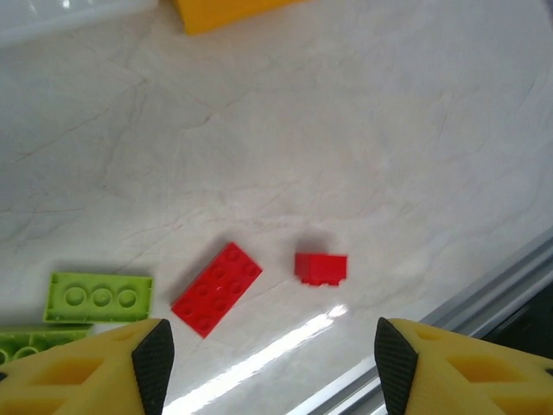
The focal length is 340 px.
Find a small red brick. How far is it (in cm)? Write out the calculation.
Position in the image: (320, 269)
Edge pixels: (294, 268), (347, 270)
Span in the image = sqrt((347 - 294)^2 + (270 - 268)^2) = 53 px
True span ≈ 4.1 cm
Depth = focal length * true span / span in the image = 340 * 4.1 / 53 = 26.3 cm
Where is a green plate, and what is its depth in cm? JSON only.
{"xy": [98, 297], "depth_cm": 22.4}
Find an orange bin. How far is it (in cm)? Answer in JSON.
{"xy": [226, 12], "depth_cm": 24.8}
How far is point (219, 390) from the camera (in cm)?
24.9
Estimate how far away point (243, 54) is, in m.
0.284
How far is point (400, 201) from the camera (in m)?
0.315
